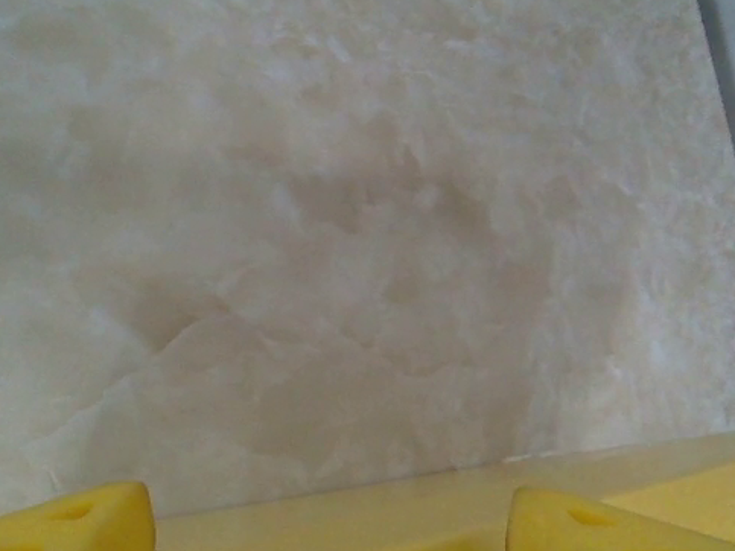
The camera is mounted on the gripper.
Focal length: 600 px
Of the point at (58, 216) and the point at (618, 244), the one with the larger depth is the point at (618, 244).
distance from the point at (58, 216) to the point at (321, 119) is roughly 4.7 inches
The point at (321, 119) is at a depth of 10.3 inches.
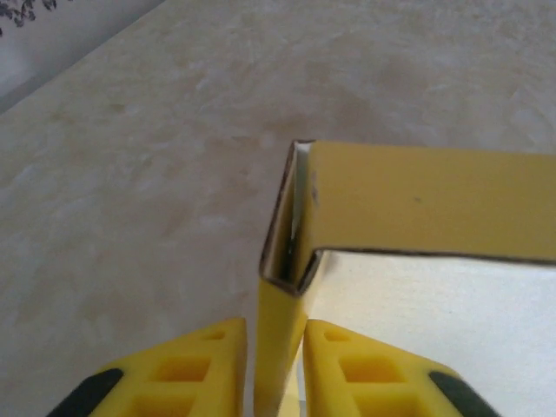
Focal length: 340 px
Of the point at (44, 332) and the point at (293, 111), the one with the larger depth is the point at (293, 111).
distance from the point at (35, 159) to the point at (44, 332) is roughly 5.3 inches
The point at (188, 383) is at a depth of 2.4 inches.
